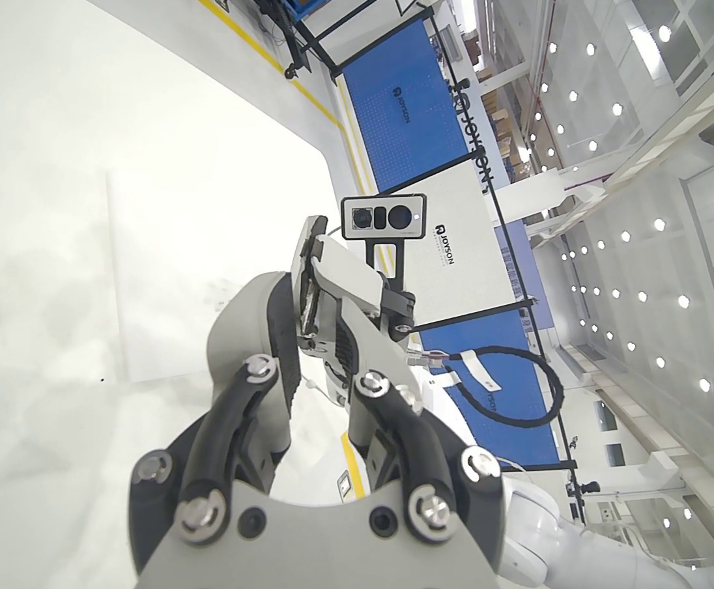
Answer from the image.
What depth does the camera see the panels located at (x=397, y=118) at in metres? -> 3.19 m.
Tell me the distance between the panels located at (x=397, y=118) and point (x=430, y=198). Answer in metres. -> 0.87 m.
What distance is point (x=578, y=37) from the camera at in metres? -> 4.91 m.
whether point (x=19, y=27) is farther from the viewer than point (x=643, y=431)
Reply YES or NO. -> NO.
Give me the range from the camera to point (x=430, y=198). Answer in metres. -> 3.16 m.
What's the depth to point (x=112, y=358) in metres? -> 0.24 m.
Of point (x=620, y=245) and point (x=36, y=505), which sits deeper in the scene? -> Point (x=620, y=245).
